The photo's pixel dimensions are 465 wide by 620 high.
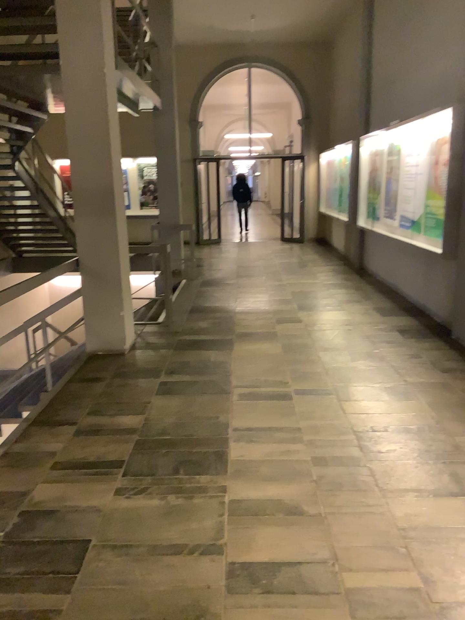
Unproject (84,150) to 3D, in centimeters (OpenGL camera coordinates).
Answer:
(-126, 131, -442)

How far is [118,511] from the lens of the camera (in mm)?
2445

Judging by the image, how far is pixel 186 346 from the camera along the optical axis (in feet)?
16.2

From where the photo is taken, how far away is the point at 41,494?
2.60m

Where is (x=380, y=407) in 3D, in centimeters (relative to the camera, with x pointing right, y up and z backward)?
(102, -71, -353)

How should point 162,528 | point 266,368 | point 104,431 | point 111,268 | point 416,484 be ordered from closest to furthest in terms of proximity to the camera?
point 162,528 → point 416,484 → point 104,431 → point 266,368 → point 111,268

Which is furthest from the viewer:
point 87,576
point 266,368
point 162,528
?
point 266,368

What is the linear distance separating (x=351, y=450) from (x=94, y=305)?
2.75 meters

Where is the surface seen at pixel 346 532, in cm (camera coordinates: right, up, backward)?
(50, -100, -226)

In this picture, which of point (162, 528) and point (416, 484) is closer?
point (162, 528)

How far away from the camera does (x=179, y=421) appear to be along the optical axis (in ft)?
11.1

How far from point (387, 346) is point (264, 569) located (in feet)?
10.3

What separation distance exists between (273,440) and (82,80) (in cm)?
332

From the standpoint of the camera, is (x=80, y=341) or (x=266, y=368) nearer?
(x=266, y=368)

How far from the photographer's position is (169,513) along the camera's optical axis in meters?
2.42

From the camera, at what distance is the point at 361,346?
15.8 ft

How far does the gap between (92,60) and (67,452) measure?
314 centimetres

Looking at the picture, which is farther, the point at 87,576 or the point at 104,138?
the point at 104,138

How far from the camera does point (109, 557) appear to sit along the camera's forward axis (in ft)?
7.02

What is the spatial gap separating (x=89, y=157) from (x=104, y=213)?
0.48 m

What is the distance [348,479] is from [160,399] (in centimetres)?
157

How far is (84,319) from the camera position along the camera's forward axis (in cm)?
483

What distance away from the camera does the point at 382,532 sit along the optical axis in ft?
7.40
